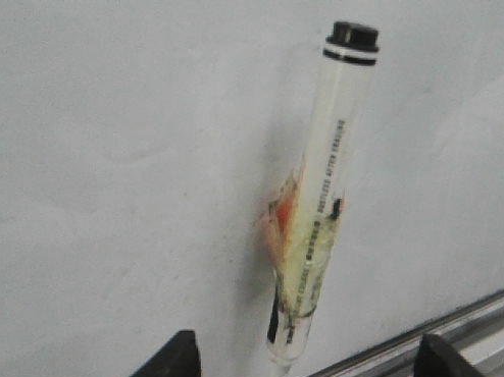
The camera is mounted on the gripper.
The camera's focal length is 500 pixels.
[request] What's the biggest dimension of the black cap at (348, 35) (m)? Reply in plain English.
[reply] The object referred to as the black cap at (348, 35) is roughly 0.012 meters long.
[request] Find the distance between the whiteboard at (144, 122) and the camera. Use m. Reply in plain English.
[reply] From where the picture was taken, the whiteboard at (144, 122) is about 0.140 meters away.
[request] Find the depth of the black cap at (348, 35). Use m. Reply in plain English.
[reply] From the lens, the black cap at (348, 35) is about 0.131 meters away.
